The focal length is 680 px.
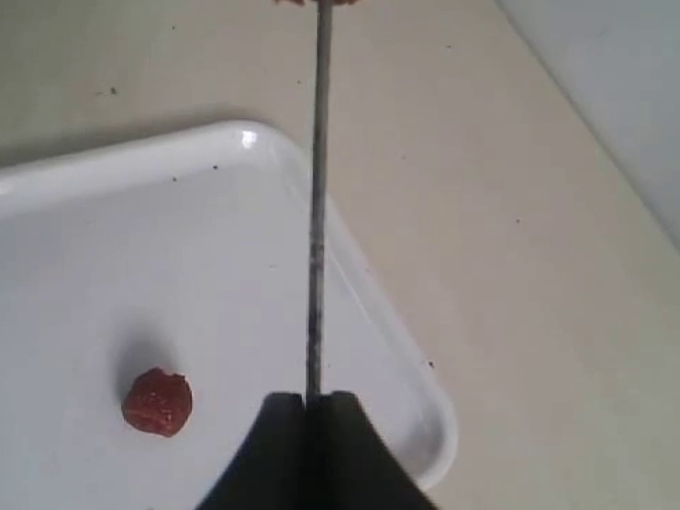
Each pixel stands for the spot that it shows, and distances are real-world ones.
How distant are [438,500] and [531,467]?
1.94 inches

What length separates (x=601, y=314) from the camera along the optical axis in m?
0.366

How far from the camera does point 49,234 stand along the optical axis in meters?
0.286

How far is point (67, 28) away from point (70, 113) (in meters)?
0.056

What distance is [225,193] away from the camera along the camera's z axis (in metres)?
0.326

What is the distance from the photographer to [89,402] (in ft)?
0.846

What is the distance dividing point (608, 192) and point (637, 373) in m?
0.115

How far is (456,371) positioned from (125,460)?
0.151 meters

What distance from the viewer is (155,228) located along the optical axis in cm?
30.4

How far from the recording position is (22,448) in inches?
9.55

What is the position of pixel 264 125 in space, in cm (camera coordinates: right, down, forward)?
(-3.8, -6.6, 34.8)

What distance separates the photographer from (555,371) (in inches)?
13.32

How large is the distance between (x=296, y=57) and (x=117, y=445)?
0.237 meters

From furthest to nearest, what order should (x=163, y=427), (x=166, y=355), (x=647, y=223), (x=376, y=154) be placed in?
(x=647, y=223), (x=376, y=154), (x=166, y=355), (x=163, y=427)

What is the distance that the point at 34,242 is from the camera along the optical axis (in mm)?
281

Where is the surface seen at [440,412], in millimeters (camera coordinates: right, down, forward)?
(43, 67, 297)

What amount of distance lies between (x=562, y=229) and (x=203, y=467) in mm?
237

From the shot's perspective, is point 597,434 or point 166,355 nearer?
point 166,355

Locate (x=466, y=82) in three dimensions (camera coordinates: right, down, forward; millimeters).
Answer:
(78, -106, 427)

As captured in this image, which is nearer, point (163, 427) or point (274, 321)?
point (163, 427)

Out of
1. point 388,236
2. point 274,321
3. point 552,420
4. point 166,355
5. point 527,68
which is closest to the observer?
point 166,355

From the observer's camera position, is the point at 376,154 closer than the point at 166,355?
No

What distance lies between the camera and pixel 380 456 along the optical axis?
91 mm
